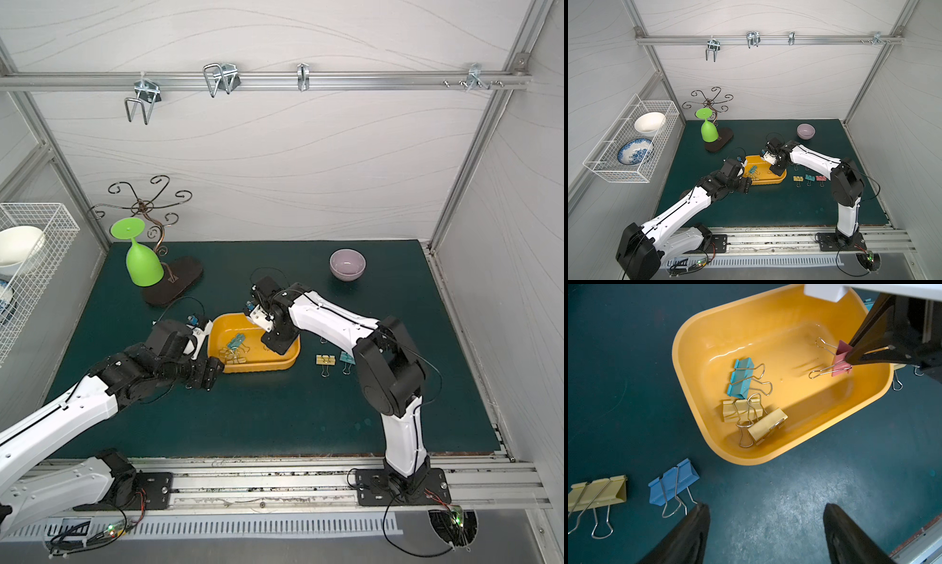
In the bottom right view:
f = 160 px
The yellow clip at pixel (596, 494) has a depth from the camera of 7 in.
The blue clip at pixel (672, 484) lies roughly 6 in from the fingertips.
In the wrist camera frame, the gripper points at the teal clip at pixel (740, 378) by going up.
